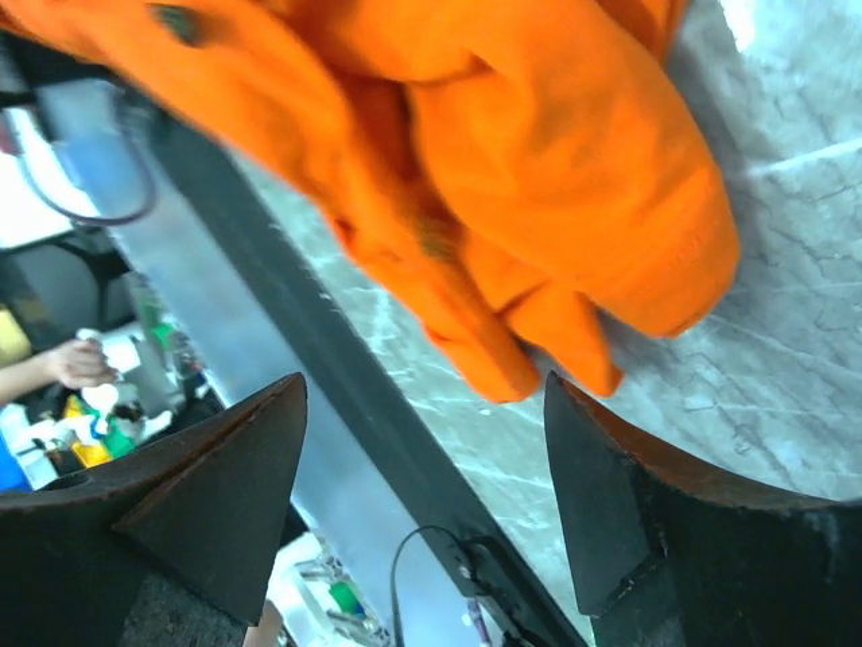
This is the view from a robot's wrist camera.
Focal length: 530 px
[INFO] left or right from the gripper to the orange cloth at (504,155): right
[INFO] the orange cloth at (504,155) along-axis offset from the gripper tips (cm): 4.1
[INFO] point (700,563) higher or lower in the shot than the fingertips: lower
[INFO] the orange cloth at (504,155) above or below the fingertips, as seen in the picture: above
